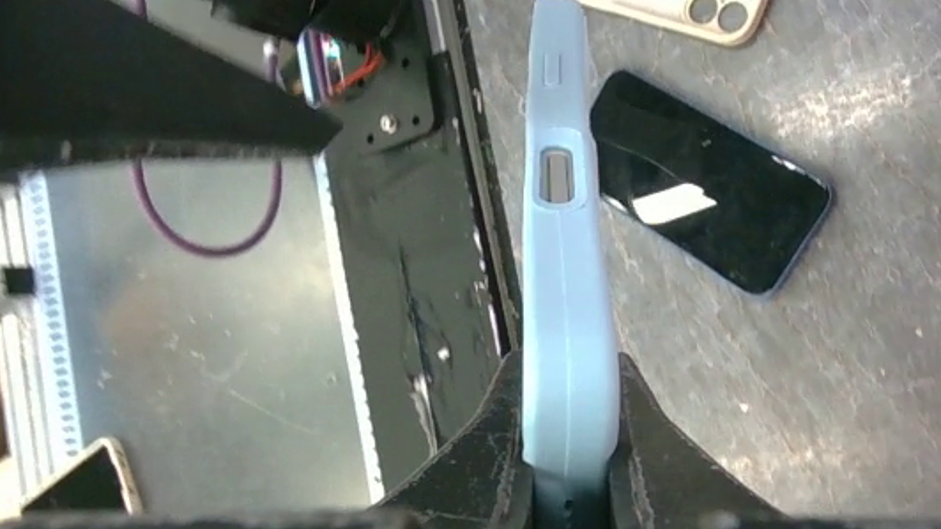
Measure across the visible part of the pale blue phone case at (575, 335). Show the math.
Actual size: about 1.1 cm
Opposite edges: (524, 335), (614, 335)
Size in the image = 614 - 524 = 90 px
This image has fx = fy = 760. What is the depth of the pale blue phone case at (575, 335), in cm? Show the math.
Depth = focal length * actual size / size in the image = 760 * 1.1 / 90 = 9.3 cm
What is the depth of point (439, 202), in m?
0.50
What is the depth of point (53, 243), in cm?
70.6
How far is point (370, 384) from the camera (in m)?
0.53
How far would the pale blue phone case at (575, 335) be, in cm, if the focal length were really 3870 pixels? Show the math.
Depth = focal length * actual size / size in the image = 3870 * 1.1 / 90 = 47.3 cm
